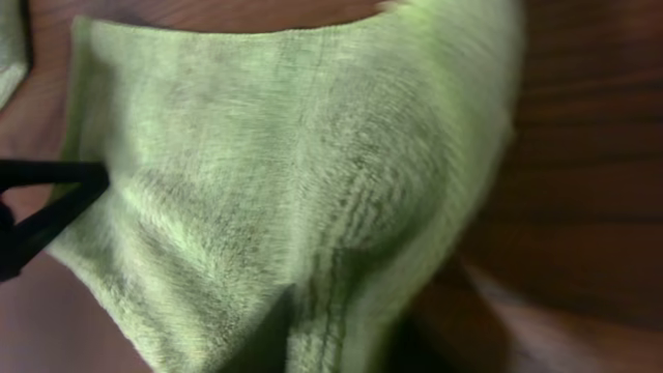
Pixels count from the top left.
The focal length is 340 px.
**Which direction along each gripper axis, and how far, to get the fingertips on the green cloth at pixel <297, 145>, in centimeters?**
Left: 1 cm, up: 3 cm, forward: 6 cm

